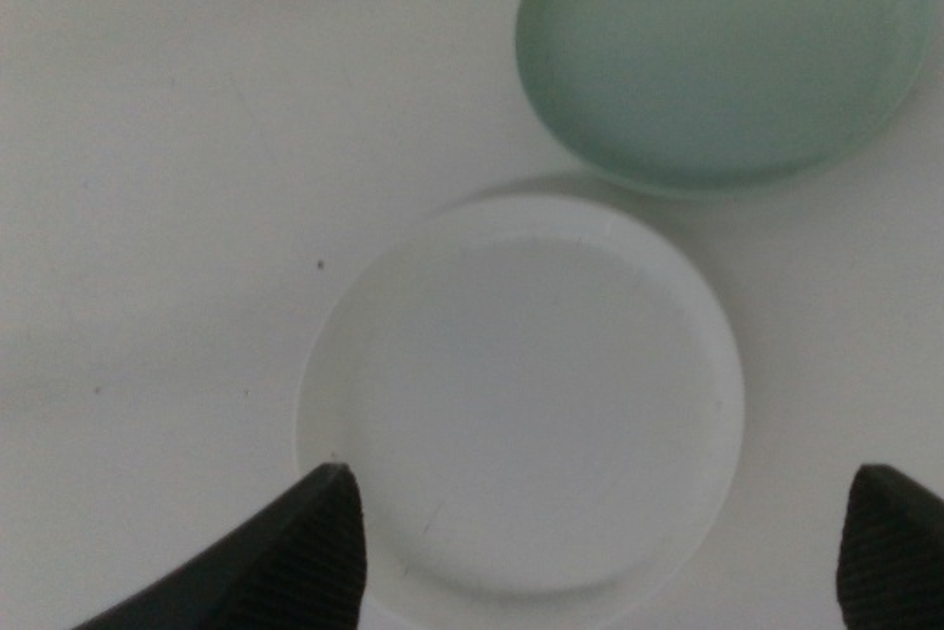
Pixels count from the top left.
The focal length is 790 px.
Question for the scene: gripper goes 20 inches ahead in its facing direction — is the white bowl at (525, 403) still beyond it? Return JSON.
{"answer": false}
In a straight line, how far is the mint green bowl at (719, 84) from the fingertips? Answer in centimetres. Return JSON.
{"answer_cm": 29}
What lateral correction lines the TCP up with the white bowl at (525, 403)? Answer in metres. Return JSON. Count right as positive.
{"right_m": -0.02}
